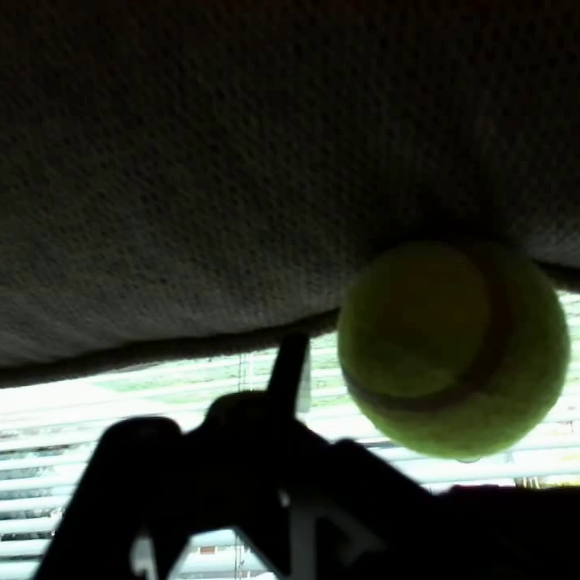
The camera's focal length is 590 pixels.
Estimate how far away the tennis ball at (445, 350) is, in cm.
14.8
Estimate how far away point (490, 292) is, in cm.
13.9
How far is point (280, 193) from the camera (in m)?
0.142
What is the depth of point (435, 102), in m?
0.120
